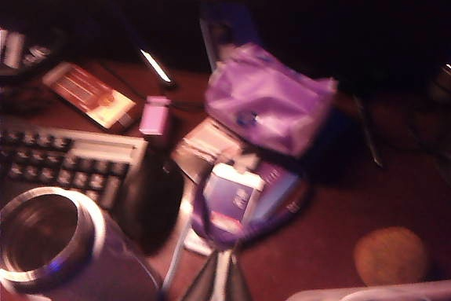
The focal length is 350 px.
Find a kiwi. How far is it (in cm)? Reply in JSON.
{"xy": [390, 255], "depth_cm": 34.5}
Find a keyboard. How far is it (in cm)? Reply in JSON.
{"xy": [71, 160], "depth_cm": 42.3}
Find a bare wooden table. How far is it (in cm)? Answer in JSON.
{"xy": [329, 199], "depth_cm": 43.3}
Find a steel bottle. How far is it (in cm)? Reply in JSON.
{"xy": [55, 246], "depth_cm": 22.2}
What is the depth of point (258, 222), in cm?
40.9
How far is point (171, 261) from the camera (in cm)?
39.3
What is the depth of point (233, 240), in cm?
39.7
